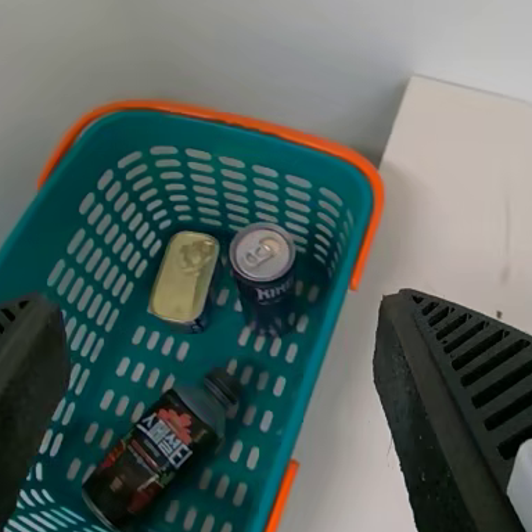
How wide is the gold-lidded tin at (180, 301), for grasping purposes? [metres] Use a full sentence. The true width of the gold-lidded tin at (180, 301) is 0.06 metres.
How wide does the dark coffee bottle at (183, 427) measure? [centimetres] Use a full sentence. The dark coffee bottle at (183, 427) has a width of 6 centimetres.
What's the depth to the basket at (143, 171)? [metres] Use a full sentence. From the viewpoint of this photo, the basket at (143, 171) is 0.54 metres away.
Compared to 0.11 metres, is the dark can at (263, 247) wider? No
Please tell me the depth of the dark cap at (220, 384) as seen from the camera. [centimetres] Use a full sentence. The distance from the camera to the dark cap at (220, 384) is 51 centimetres.
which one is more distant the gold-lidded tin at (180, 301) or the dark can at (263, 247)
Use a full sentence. Of the gold-lidded tin at (180, 301) and the dark can at (263, 247), the one sitting further away is the gold-lidded tin.
